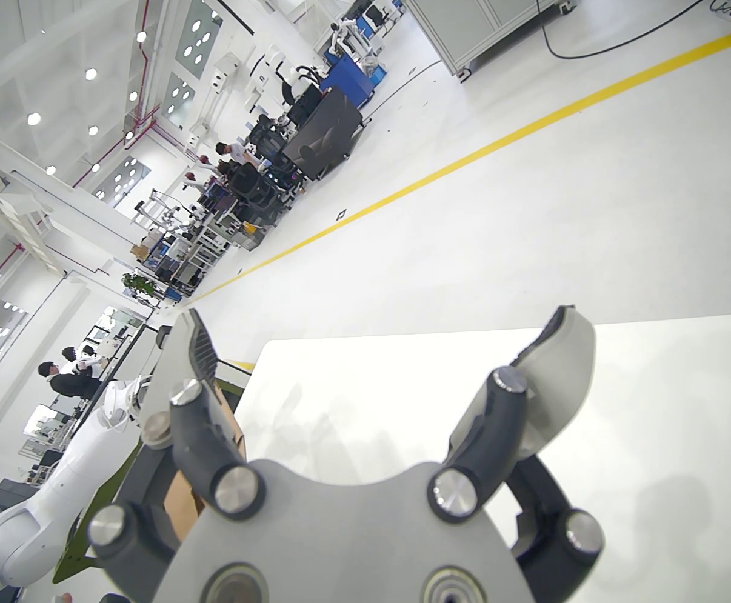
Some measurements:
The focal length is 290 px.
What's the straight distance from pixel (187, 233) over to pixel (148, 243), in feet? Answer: about 3.1 ft
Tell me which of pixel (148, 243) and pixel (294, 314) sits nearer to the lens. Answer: pixel (294, 314)
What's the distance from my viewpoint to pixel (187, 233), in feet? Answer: about 17.3 ft
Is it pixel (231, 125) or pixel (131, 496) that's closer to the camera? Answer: pixel (131, 496)
